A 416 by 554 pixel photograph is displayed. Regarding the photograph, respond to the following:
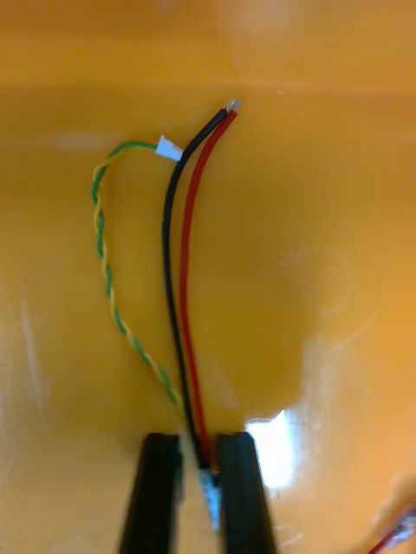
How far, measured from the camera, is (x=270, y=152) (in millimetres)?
82

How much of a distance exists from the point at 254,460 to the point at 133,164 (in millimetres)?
81

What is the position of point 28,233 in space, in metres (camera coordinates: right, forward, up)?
(-0.041, 0.080, 0.010)

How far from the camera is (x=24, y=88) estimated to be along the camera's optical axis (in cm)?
7.3

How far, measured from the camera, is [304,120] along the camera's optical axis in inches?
3.20

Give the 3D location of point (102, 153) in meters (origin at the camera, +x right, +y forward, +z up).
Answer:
(-0.022, 0.078, 0.028)

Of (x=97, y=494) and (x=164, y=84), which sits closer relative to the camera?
(x=164, y=84)

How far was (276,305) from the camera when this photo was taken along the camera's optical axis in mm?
91

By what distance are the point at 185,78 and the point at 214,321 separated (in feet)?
0.192

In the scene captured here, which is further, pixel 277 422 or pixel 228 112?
pixel 277 422

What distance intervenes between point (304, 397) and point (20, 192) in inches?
3.63

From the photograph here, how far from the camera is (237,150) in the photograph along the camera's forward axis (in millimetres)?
81

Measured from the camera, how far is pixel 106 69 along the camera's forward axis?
7.4cm

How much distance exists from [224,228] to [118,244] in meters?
0.026

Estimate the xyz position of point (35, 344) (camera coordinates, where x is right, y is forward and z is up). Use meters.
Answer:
(-0.042, 0.087, -0.017)

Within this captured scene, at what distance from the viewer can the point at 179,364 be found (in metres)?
0.092

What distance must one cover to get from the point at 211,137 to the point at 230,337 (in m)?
0.051

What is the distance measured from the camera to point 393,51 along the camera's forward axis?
8.0 cm

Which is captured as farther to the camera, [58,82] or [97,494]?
[97,494]

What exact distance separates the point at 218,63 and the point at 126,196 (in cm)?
3.6

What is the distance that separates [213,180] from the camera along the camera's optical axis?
8.2cm
